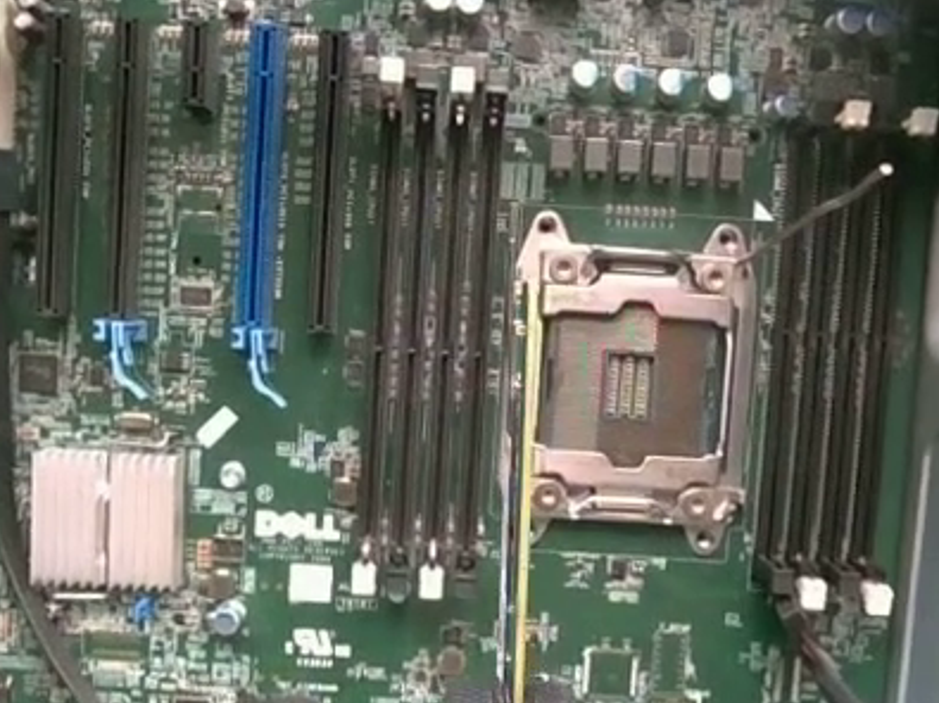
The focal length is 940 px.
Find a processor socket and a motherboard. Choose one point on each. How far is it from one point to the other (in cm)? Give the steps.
Processor socket: at (640, 433), depth ≈ 29.1 cm
Motherboard: at (424, 390), depth ≈ 29.1 cm
Offset in the image plane ≈ 6.8 cm
Depth offset = 29.1 − 29.1 = 0.0 cm
Straight-line distance = √(offset in the image plane² + depth offset²) = √(6.8² + 0.0²) = 6.8 cm
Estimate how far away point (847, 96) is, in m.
0.285
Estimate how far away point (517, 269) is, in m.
0.289
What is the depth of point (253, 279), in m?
0.282
